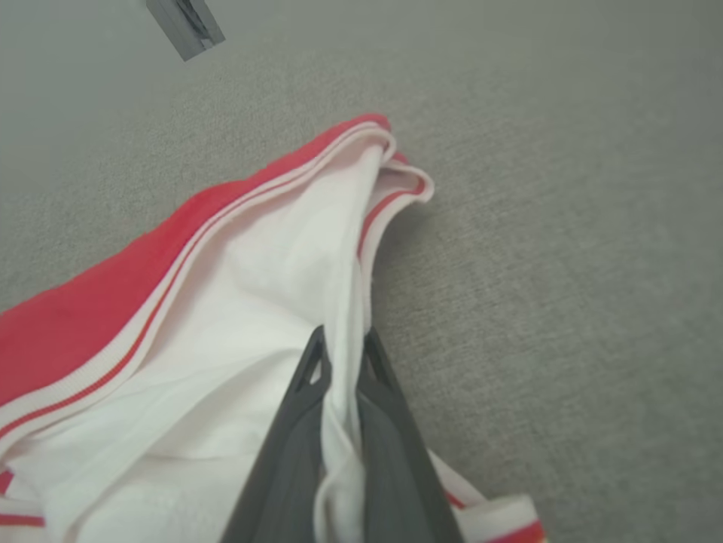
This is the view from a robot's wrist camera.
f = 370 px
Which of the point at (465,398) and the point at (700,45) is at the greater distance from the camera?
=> The point at (700,45).
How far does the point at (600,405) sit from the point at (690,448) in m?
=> Roughly 0.020 m.
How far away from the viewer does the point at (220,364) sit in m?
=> Roughly 0.110 m.
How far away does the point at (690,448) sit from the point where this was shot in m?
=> Roughly 0.084 m.
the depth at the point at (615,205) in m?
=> Roughly 0.122 m.
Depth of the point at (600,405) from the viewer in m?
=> Roughly 0.092 m.
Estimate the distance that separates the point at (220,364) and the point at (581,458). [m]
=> Roughly 0.099 m.
